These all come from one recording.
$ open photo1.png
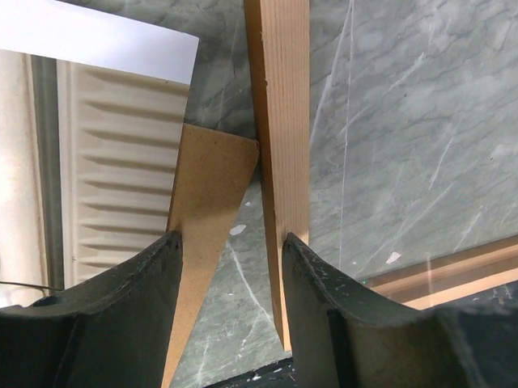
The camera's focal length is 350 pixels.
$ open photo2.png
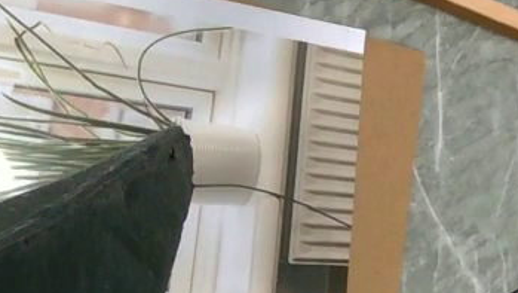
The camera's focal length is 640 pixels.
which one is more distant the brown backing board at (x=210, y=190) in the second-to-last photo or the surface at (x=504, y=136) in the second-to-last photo surface at (x=504, y=136) in the second-to-last photo
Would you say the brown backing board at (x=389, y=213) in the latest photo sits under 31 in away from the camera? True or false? True.
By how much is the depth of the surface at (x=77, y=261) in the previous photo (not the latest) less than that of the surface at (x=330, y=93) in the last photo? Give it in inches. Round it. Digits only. 11
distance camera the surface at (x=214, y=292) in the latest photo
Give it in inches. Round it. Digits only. 15
